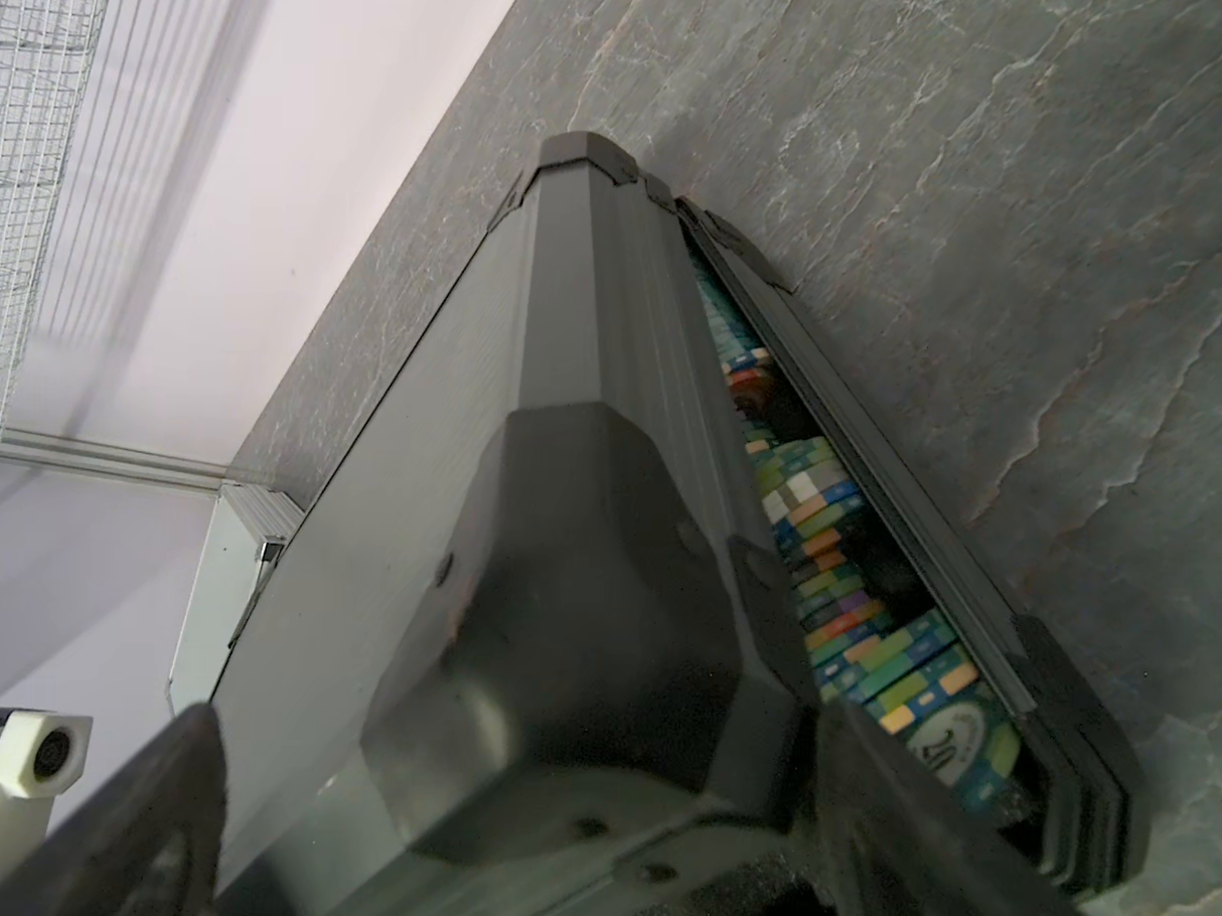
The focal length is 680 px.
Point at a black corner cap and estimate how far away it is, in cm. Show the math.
Location: (557, 685)
Opposite edges: (425, 590), (724, 723)
Size in pixels = √((724 − 425)² + (723 − 590)²) = 327 px
Real size ≈ 4.2 cm
Distance from the camera = focal length × real size / size in pixels = 680 × 4.2 / 327 = 8.7 cm
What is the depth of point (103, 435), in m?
0.908
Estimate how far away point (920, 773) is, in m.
0.073
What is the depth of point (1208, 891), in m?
0.146
